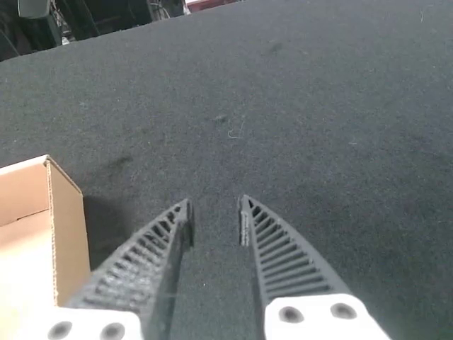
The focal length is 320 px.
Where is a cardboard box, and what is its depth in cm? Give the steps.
Position in the image: (44, 262)
Edges: (44, 156), (44, 307)
Apparent size = 307 - 156 = 151 px
Real size ≈ 9.5 cm
Depth = focal length · real size / apparent size = 320 · 9.5 / 151 = 20.1 cm
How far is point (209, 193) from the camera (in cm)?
23.6
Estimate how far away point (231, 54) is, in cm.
32.1
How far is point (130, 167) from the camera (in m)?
0.257
